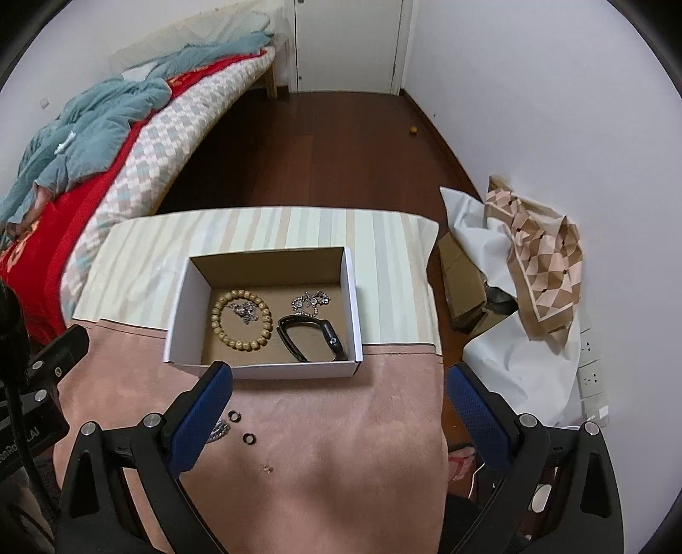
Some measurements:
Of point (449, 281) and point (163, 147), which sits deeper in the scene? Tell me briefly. The more distant is point (449, 281).
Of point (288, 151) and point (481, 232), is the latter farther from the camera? no
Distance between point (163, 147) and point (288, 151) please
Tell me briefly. Best guess: 83.9 cm.
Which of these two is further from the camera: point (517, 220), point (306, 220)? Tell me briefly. Point (517, 220) is more distant.
